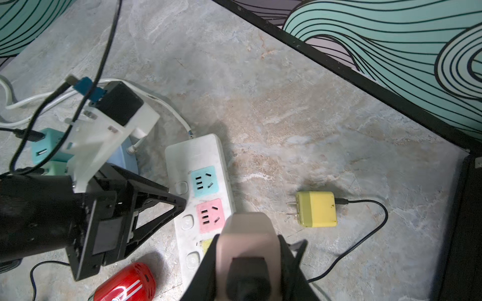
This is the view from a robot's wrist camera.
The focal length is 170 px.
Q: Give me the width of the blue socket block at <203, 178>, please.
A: roughly 3.3 cm
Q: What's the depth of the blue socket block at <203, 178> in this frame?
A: roughly 22.9 cm
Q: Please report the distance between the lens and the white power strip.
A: roughly 23.5 cm
